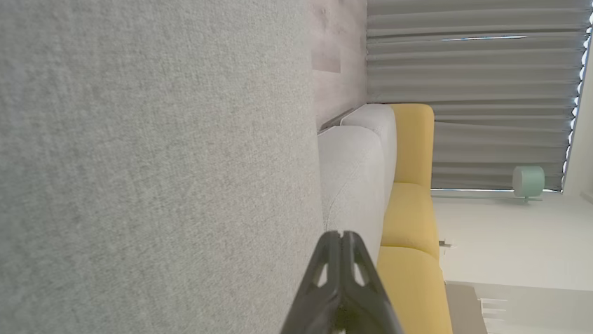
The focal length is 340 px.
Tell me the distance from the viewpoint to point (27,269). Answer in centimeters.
10.6 centimeters.
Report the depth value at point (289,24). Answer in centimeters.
31.2 centimeters.
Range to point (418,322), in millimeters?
1097 millimeters.
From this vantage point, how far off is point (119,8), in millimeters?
139 millimeters.
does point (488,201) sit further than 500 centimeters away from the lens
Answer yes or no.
No.
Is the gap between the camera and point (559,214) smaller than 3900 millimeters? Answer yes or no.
Yes.
